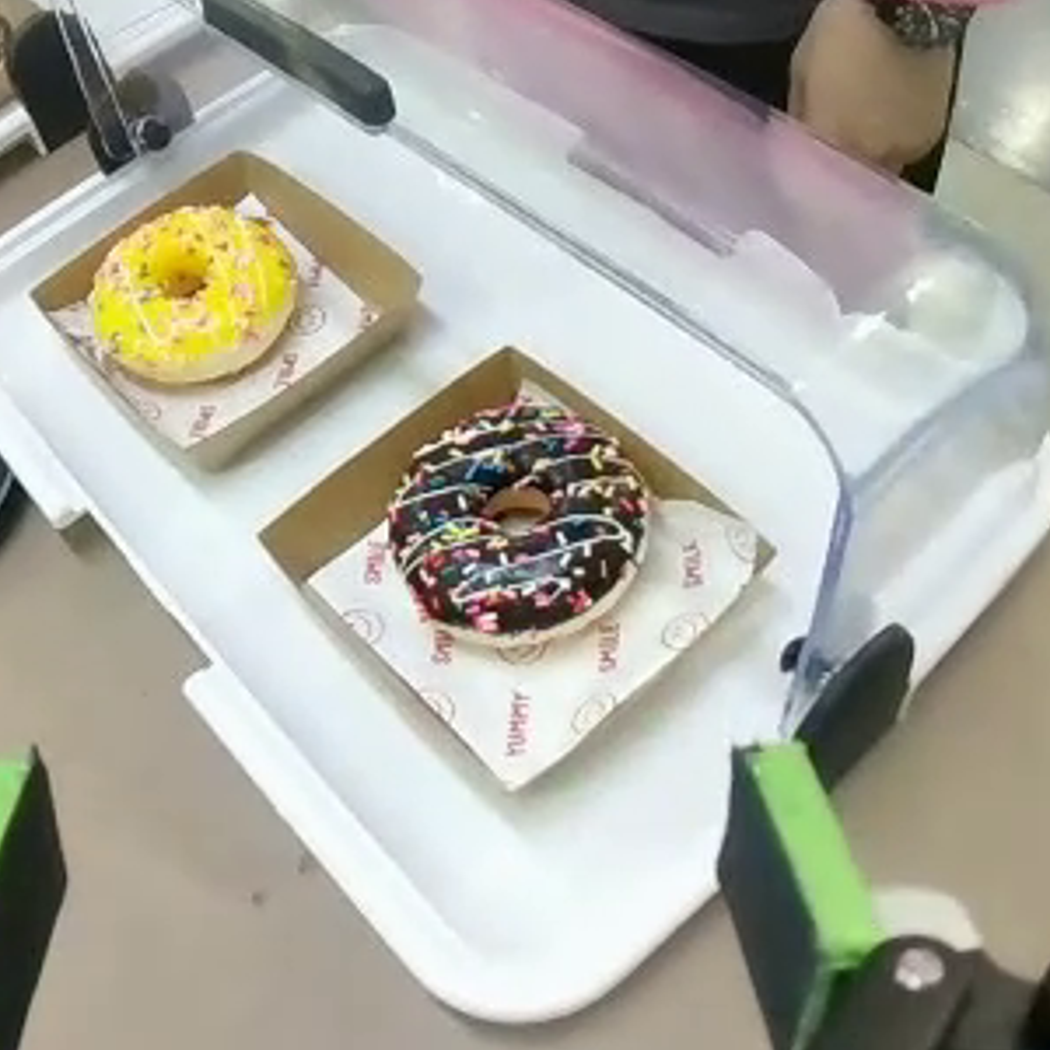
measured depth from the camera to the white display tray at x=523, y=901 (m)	0.38
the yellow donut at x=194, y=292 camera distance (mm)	578
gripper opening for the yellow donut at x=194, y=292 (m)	0.09
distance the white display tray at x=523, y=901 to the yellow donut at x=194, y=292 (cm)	31
